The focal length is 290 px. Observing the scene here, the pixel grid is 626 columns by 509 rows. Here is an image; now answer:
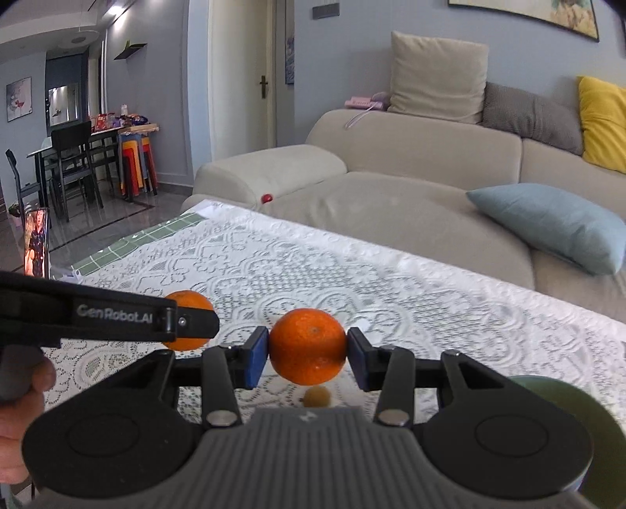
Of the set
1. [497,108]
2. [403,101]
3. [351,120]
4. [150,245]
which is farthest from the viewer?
[351,120]

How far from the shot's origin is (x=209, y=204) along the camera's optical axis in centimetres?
75.7

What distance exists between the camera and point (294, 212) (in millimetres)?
728

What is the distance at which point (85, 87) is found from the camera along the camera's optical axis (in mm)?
2775

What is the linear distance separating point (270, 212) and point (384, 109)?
89.0 cm

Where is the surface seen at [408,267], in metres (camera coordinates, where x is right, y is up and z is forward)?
(0.167, -0.006, 0.469)

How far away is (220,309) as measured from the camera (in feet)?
1.233

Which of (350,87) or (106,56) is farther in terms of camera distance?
(106,56)

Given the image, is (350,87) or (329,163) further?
(350,87)

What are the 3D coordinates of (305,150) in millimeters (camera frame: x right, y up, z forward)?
(-13, 481, 1182)

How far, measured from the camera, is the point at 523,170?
2.891 ft

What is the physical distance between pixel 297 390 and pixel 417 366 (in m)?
0.203

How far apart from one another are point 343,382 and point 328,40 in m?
1.673

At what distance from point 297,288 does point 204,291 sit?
0.441ft

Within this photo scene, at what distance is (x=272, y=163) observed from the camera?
3.272 feet

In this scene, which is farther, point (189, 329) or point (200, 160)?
point (200, 160)

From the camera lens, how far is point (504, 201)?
58.8 cm

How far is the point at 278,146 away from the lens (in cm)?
295.8

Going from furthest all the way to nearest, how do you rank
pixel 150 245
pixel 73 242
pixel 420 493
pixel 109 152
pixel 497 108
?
1. pixel 109 152
2. pixel 73 242
3. pixel 497 108
4. pixel 150 245
5. pixel 420 493

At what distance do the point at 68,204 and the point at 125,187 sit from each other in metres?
1.184

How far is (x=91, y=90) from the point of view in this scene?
9.374ft

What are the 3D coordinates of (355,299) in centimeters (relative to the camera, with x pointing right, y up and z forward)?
(6.4, -4.8, 39.6)

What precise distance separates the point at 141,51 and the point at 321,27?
2113mm
